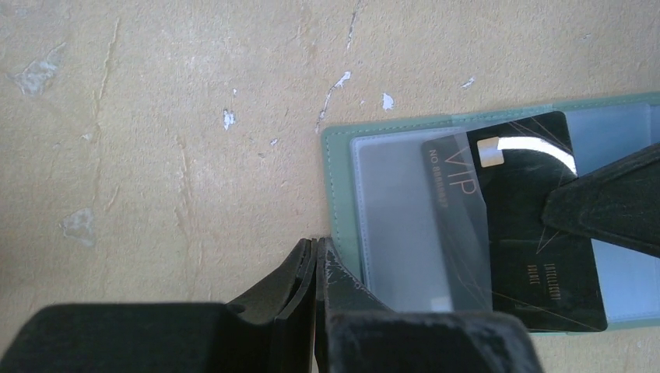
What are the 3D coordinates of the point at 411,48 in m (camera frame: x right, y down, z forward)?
(0.034, -0.062, 0.147)

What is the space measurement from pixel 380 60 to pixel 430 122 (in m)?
0.035

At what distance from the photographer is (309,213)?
15.2 centimetres

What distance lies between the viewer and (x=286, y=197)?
0.496 feet

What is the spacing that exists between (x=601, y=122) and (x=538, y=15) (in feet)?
0.180

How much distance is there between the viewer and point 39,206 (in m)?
0.152

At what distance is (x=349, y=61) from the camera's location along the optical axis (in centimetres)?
14.7

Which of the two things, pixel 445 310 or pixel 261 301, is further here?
pixel 445 310

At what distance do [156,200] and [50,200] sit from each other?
0.160 feet

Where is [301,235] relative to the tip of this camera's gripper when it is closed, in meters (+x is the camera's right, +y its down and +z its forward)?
(-0.007, -0.004, 0.004)

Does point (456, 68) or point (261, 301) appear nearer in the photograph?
point (261, 301)

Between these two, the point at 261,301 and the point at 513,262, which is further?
the point at 513,262

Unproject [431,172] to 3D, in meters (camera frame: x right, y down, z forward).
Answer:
(0.042, -0.007, 0.147)

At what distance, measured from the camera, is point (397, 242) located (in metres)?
0.149

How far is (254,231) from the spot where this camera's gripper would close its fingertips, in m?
0.030

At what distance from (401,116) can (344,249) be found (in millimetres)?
64

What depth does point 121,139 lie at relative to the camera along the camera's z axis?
0.150 metres

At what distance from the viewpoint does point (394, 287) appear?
15.0cm

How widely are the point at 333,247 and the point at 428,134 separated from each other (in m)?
0.065

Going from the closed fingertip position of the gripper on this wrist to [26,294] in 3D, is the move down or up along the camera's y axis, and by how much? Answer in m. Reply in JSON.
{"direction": "down", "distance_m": 0.024}

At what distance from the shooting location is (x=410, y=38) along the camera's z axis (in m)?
0.146

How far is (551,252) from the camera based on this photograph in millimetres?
131

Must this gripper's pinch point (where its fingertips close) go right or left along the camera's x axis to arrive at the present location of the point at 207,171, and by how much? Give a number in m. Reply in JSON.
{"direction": "left", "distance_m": 0.050}

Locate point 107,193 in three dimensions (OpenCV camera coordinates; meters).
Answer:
(-0.104, 0.002, 0.151)

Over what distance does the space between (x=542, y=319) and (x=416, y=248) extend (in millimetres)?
56
